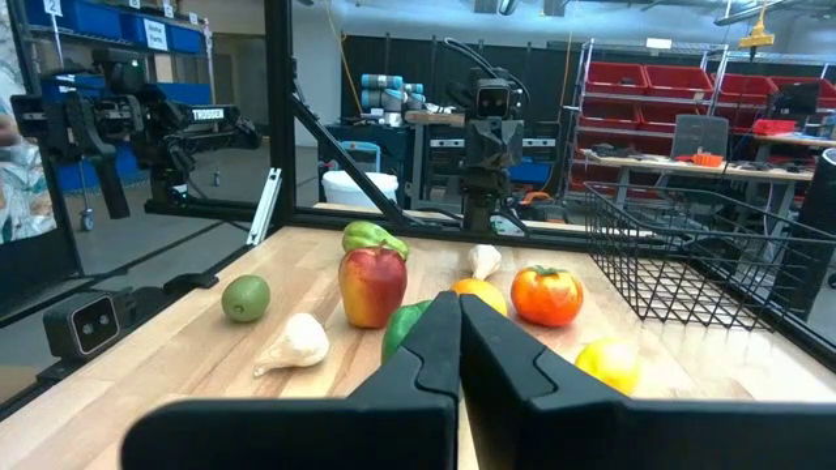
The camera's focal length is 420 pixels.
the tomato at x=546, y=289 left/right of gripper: right
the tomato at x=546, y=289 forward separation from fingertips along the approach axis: 32.6 centimetres
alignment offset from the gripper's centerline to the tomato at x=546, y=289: right: 12.9 centimetres, down: 16.5 centimetres
